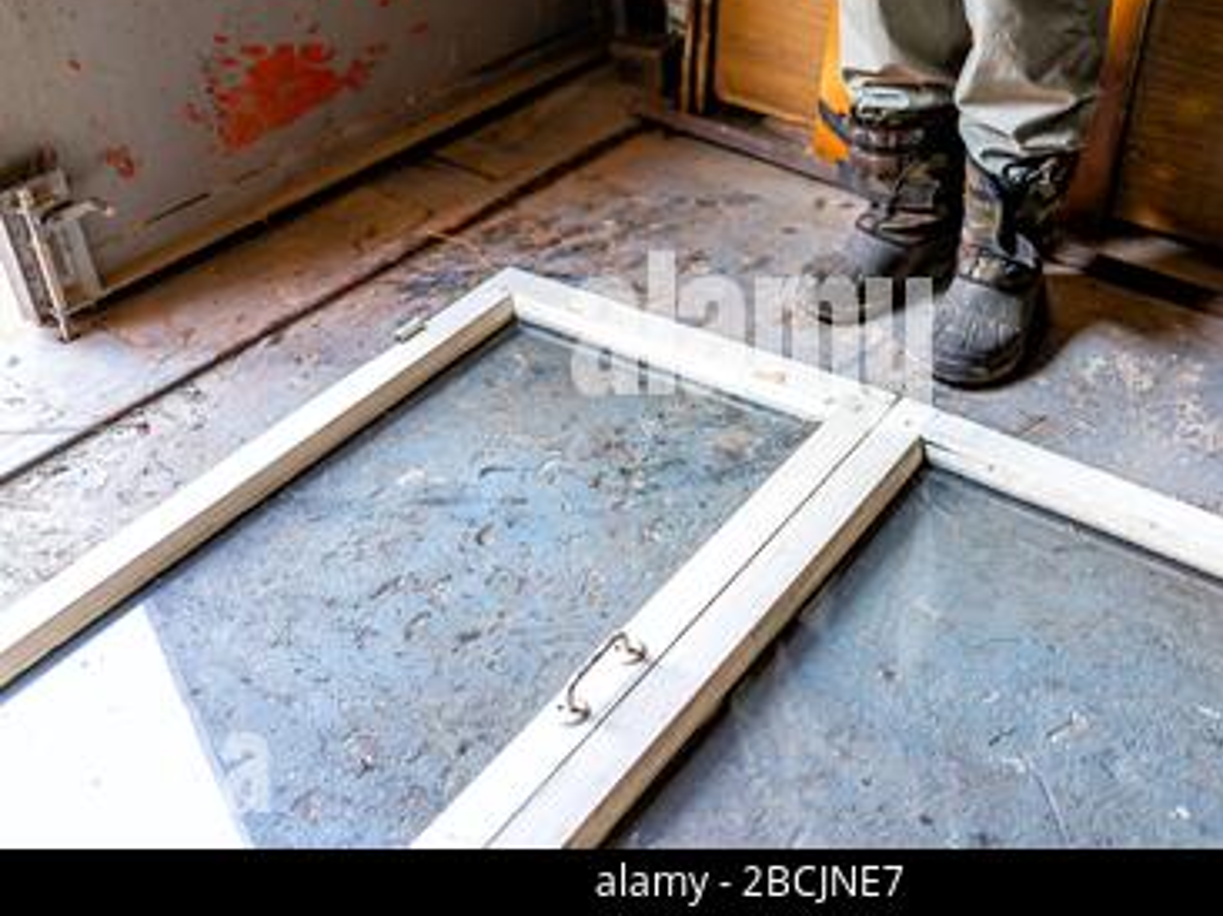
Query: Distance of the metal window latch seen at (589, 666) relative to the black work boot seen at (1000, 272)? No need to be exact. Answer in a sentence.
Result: It comes to 0.7 m.
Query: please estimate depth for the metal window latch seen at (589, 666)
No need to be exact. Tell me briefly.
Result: Estimated at 1.7 m.
